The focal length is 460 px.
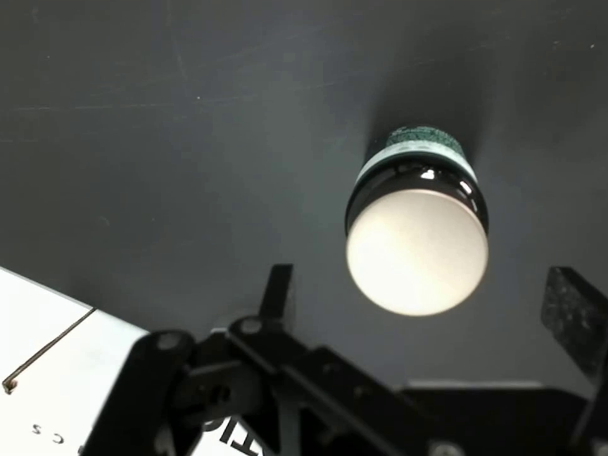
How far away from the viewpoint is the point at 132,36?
0.290 meters

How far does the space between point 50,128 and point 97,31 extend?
0.079 m

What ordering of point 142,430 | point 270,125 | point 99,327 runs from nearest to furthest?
point 142,430 < point 270,125 < point 99,327

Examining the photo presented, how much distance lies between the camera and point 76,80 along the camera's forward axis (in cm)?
31.1

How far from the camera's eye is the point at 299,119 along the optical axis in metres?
0.287

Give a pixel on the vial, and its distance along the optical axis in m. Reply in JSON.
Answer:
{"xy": [417, 254], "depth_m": 0.175}

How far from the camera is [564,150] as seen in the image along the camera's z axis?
0.849 feet

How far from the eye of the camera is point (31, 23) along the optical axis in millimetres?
302

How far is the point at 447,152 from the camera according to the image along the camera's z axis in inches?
8.14

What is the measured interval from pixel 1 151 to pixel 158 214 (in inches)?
4.71

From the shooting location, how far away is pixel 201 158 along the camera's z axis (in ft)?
1.025

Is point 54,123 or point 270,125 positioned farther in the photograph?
point 54,123

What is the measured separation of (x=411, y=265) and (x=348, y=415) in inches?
4.13

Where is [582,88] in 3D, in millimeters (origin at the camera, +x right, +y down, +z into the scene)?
(152, -76, 244)

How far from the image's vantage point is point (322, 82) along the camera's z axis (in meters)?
0.275

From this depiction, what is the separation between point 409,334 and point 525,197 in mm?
126

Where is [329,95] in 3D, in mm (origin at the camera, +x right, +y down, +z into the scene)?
(16, -79, 277)

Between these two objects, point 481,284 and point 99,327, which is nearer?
point 481,284
